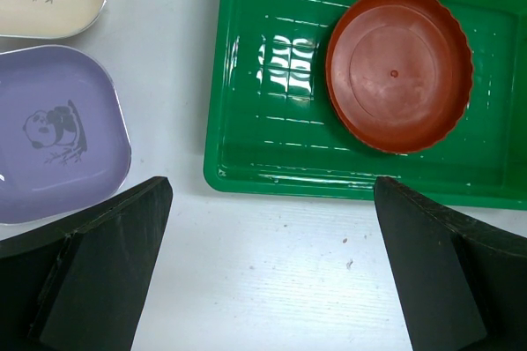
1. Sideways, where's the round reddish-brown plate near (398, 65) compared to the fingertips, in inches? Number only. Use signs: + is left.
-5.2
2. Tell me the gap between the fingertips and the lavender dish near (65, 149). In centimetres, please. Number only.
26.6
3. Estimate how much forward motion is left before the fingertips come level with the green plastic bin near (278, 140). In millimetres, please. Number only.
151
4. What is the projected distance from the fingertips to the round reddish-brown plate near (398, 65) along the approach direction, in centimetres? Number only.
22.6
